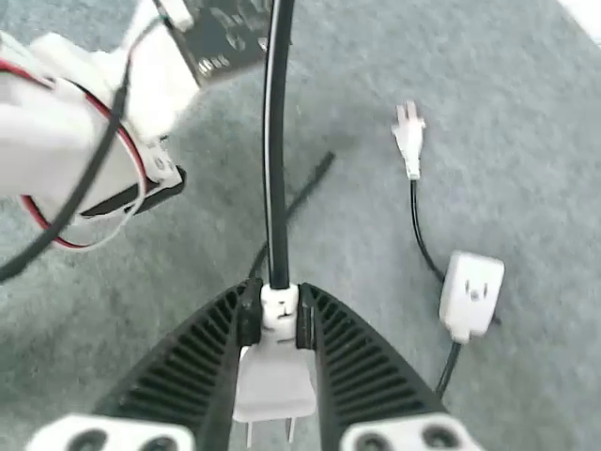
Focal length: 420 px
Estimate the distance between the camera and the spot at (547,402). Round it. Don't use digits.
Thirty centimetres.
Say whether the spot at (392,376) is located less than 13 centimetres from the camera that shot this.
Yes.
Quick sanity check: the spot at (577,137) more than 20 centimetres out from the camera?
Yes.
Range to the spot at (572,62)? Round it. Don't use digits.
Thirty-four centimetres.
Can you tell how much farther the camera is from the spot at (187,271) than from the spot at (121,416)? Round it. Don't use digits.
Twenty centimetres.
Please report the distance between the lens and the spot at (421,288). Round it. Don't use digits.
Thirty centimetres.
Distance from the spot at (421,288) to the spot at (577,137)? Round it. Don't use digits.
Eighteen centimetres.
